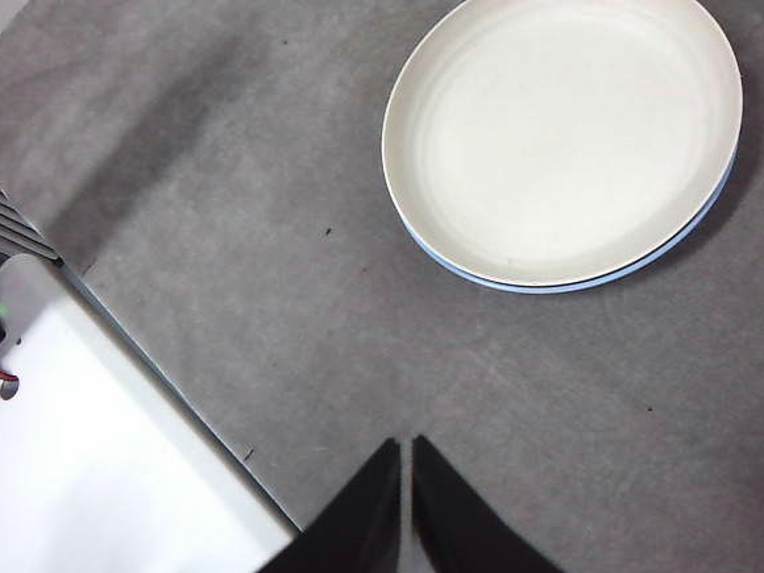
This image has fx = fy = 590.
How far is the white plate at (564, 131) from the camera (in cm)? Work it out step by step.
Physical span ≈ 19.9 cm
Edge pixels: (382, 146), (736, 146)
Apparent span = 736 − 382 = 354 px
Distance from the camera = focal length × physical span ÷ apparent span = 590 × 19.9 ÷ 354 = 33.2 cm
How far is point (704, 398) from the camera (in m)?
0.302
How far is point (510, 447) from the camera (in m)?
0.327
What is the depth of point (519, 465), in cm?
32.3
